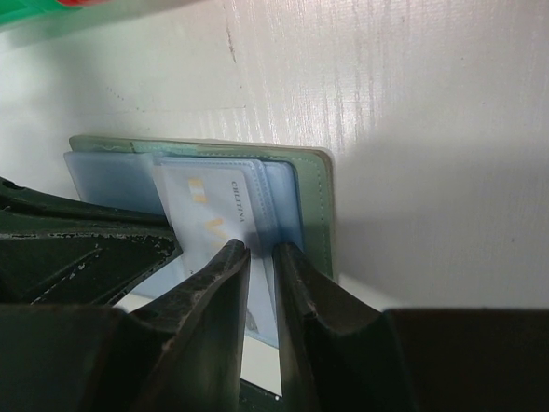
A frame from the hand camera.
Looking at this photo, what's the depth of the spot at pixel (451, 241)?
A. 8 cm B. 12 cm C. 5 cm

B

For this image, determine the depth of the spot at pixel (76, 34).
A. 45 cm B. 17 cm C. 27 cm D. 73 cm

B

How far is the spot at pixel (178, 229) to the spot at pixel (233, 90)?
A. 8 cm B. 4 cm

A

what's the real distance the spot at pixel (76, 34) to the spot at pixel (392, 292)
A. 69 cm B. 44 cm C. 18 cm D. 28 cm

C

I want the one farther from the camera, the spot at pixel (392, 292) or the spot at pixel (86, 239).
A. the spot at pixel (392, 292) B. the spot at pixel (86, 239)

B

